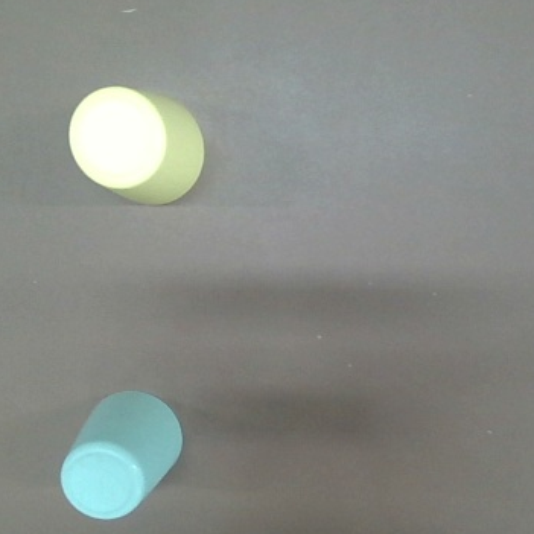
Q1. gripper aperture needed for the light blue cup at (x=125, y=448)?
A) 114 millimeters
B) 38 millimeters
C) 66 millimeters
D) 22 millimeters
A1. C)

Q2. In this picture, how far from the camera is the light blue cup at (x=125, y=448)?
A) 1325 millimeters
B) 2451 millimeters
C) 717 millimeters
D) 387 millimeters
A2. D)

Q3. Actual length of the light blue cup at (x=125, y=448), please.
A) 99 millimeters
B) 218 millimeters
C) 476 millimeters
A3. A)

